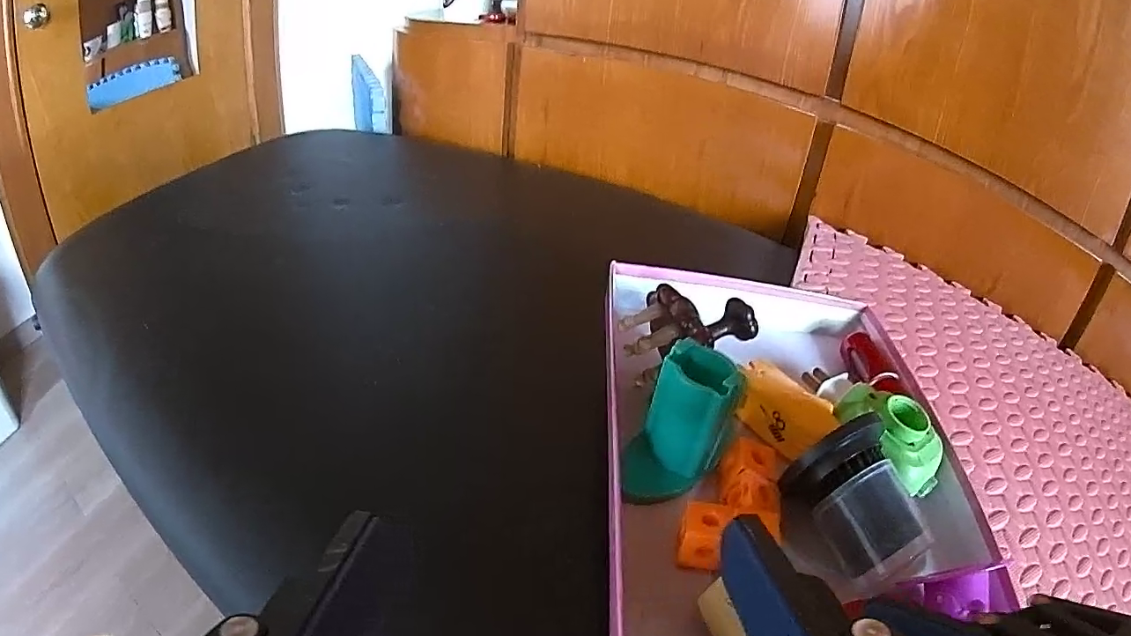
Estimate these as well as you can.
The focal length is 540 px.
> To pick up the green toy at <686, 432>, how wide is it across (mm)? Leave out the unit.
37
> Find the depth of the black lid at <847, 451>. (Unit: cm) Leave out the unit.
19.8
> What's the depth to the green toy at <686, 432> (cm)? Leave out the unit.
22.2
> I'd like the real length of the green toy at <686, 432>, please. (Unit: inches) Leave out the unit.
2.8
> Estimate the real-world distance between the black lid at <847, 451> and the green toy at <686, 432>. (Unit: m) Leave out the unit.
0.070
